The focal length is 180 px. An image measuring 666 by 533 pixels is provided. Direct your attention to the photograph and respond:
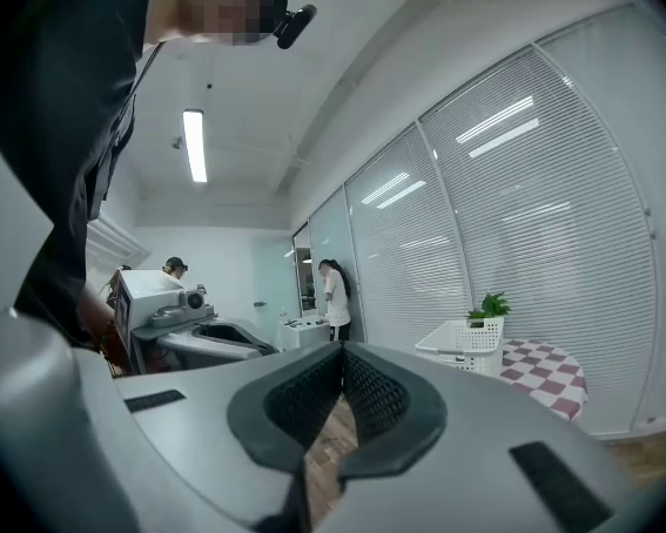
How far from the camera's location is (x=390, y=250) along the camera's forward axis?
144.1 cm

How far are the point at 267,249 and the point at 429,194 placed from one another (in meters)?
2.979

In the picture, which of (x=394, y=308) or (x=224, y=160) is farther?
(x=224, y=160)

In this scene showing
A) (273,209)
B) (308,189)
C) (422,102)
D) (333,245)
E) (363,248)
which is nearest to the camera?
(422,102)

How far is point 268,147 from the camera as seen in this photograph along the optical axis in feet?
7.968

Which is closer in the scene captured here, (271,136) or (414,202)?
(414,202)

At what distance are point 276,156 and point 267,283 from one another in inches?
88.36

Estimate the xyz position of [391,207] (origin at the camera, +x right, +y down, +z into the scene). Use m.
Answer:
(0.488, -0.498, 1.392)

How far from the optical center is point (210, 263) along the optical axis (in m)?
2.846

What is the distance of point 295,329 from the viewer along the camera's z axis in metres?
1.835

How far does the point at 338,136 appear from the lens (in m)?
1.949

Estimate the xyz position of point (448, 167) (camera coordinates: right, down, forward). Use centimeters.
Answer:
(74.8, -65.2, 93.1)

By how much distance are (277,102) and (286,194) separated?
2059 mm

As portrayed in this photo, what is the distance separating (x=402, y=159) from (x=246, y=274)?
3.000m

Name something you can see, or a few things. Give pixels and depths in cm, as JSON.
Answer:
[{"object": "basket", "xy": [465, 341], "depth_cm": 62.5}]

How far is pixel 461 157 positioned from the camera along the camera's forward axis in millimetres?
846

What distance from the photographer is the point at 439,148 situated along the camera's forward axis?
0.956 m

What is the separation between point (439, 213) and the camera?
1.031 metres
